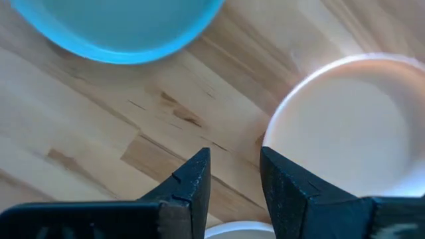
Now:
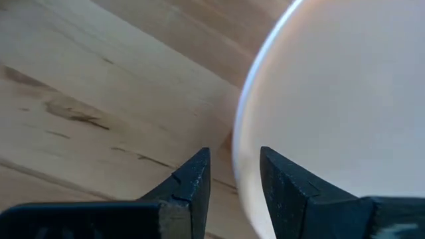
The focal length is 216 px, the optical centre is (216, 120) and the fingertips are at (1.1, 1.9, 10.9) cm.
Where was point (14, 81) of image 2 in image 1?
[163, 98]
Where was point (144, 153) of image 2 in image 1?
[214, 141]
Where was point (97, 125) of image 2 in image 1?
[195, 124]
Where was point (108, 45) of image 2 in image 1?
[211, 87]
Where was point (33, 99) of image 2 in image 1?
[169, 107]
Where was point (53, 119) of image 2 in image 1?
[175, 118]
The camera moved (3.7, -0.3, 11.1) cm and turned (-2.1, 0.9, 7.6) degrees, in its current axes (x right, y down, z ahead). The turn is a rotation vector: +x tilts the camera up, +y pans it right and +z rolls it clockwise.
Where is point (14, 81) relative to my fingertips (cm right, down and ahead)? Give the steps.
Match in image 1: (163, 98)
Lens distortion: small
Corrected for the turn = (163, 98) rotated by (2.1, -0.9, -7.6) degrees = (156, 97)
Disparity in x = 156 − 14 = 142 px
Pixels from centre = 156 − 216 = -60 px
Depth = (focal length × move right − pixels from centre × move ahead) / disparity = (216 × 3.7 − (-60) × 11.1) / 142 = (799.2 − (-666)) / 142 = 1465.2 / 142 = 10.3 cm
Right of the camera = (x − centre x) × depth / focal length = (14 − 216) × 10.3 / 216 = -9.6 cm
Down from the camera = (y − centre y) × depth / focal length = (81 − 120) × 10.3 / 216 = -1.9 cm
Offset = (right, down, depth) − fingertips = (-9.6, -1.9, 10.3) − (1.1, 1.9, 10.9) = (-10.7, -3.8, -0.6) cm
Between the fingers? no
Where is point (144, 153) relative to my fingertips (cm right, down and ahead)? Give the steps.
Match in image 1: (214, 141)
Lens distortion: small
Corrected for the turn = (214, 141) rotated by (2.1, -0.9, -7.6) degrees = (213, 133)
Disparity in x = 213 − 144 = 69 px
Pixels from centre = 213 − 216 = -3 px
Depth = (focal length × move right − pixels from centre × move ahead) / disparity = (216 × 3.7 − (-3) × 11.1) / 69 = (799.2 − (-33.3)) / 69 = 832.5 / 69 = 12.1 cm
Right of the camera = (x − centre x) × depth / focal length = (144 − 216) × 12.1 / 216 = -4.0 cm
Down from the camera = (y − centre y) × depth / focal length = (153 − 120) × 12.1 / 216 = 1.8 cm
Offset = (right, down, depth) − fingertips = (-4.0, 1.8, 12.1) − (1.1, 1.9, 10.9) = (-5.1, -0.1, 1.2) cm
Between the fingers? no
